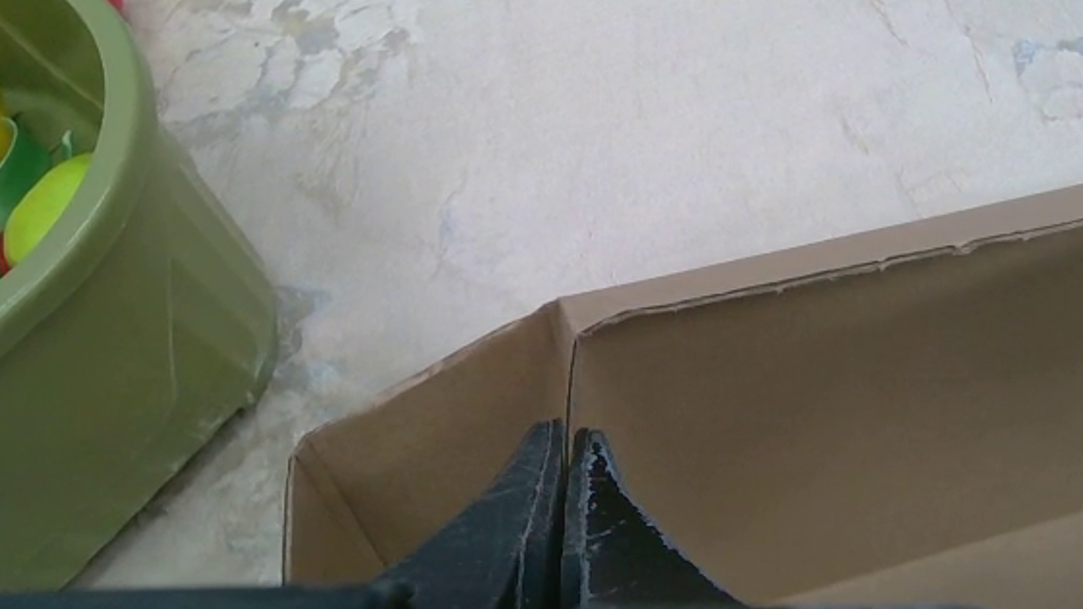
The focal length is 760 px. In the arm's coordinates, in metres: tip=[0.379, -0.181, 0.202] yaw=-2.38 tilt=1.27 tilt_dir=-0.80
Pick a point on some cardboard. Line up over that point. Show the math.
Cardboard: pixel (954, 406)
Going straight down, the gripper lands at: (595, 563)
Error right in the image ≈ 0.123 m
Error up in the image ≈ 0.040 m
Image right, in the arm's axes = (cos(yaw), sin(yaw)) = (cos(-2.38), sin(-2.38)) = (-0.724, -0.690)
Image up, in the arm's axes = (-sin(yaw), cos(yaw)) = (0.690, -0.724)
Move = error right * image right + error up * image up = 0.123 * (-0.724, -0.690) + 0.040 * (0.690, -0.724) = (-0.061, -0.114) m
Target = tip + move = (0.379, -0.181) + (-0.061, -0.114) = (0.318, -0.295) m
Length of the move = sqrt((-0.061)^2 + (-0.114)^2) = 0.129 m
Lined up before moving (within 0.02 m)? 0.129 >= 0.02, so no
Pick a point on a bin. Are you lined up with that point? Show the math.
Bin: pixel (128, 335)
Going straight down, the gripper lands at: (595, 563)
Error right in the image ≈ -0.143 m
Error up in the image ≈ 0.053 m
Image right, in the arm's axes = (cos(yaw), sin(yaw)) = (cos(-2.38), sin(-2.38)) = (-0.724, -0.690)
Image up, in the arm's axes = (-sin(yaw), cos(yaw)) = (0.690, -0.724)
Move = error right * image right + error up * image up = -0.143 * (-0.724, -0.690) + 0.053 * (0.690, -0.724) = (0.140, 0.060) m
Target = tip + move = (0.379, -0.181) + (0.140, 0.060) = (0.519, -0.121) m
Length of the move = sqrt(0.140^2 + 0.060^2) = 0.152 m
Lined up (within 0.02 m)? 0.152 >= 0.02, so no
